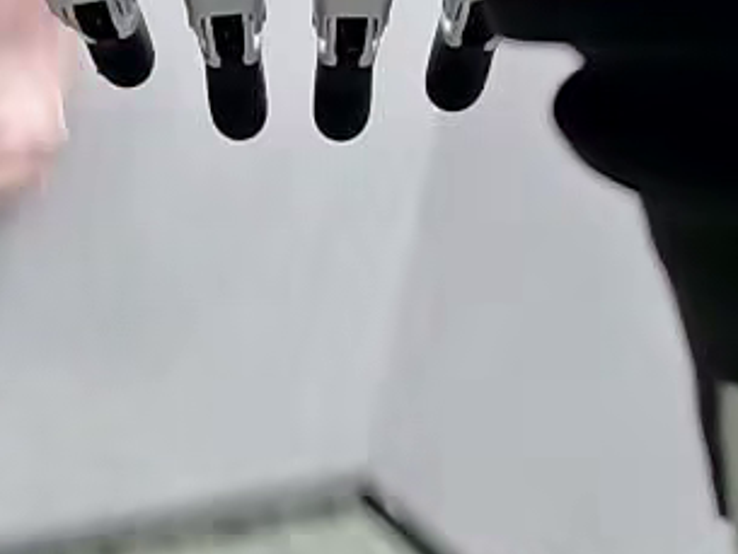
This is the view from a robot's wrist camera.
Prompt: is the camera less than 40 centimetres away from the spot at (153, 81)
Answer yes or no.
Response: no

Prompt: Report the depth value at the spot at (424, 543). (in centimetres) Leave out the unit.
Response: 116.5

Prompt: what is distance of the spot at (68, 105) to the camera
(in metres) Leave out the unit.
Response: 0.826

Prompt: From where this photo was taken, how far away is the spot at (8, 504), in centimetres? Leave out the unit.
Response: 94.7

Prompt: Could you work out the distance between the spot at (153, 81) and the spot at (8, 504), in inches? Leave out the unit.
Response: 22.1

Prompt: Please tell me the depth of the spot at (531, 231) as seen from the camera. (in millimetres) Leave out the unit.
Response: 1059

